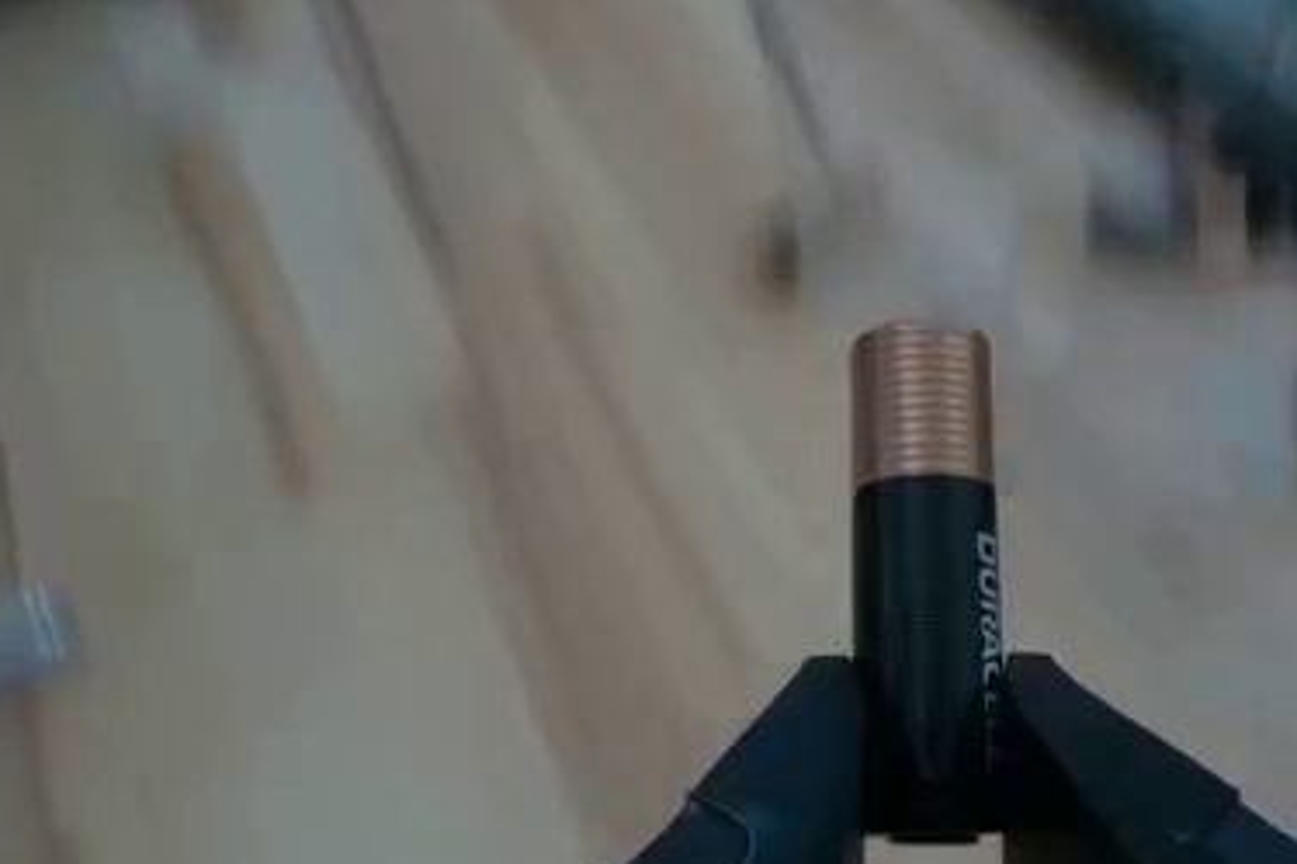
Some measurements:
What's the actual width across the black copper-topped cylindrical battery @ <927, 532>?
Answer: Somewhere near 13 millimeters.
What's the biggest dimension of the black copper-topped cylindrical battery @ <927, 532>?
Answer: Maybe 48 millimeters.
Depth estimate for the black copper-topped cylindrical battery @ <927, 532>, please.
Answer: I'd estimate 102 millimeters.
